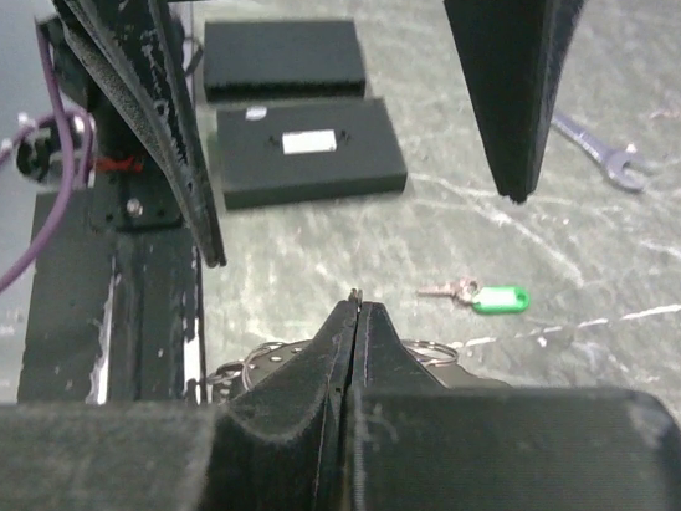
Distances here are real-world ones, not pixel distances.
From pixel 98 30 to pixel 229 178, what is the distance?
0.36m

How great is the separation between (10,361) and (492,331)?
347 millimetres

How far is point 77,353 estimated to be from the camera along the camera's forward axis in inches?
15.43

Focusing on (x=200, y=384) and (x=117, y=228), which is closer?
(x=200, y=384)

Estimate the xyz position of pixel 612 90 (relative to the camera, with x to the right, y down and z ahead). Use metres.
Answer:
(0.308, -0.188, 0.584)

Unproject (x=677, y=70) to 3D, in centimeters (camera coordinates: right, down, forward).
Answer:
(40.7, -22.3, 61.2)

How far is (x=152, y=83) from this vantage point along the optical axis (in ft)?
0.37

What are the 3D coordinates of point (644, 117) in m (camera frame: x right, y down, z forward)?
(0.334, -0.151, 0.562)

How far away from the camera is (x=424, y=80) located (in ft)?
1.89

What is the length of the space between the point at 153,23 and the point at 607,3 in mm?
753

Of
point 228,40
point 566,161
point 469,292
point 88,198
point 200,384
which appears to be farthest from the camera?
point 228,40

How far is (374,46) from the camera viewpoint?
602 mm

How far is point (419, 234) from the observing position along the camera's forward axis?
46.3cm

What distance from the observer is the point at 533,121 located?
0.15 metres

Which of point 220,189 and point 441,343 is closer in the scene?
point 441,343

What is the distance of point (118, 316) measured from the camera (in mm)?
410

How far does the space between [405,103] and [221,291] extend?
0.28 m

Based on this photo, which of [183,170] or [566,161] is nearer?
[183,170]

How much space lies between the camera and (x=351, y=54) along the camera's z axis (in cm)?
55.9

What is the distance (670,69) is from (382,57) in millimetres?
350

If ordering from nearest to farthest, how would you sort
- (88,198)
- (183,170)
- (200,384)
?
(183,170), (200,384), (88,198)

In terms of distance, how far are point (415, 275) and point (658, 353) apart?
0.667ft

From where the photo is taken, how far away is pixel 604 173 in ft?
1.68
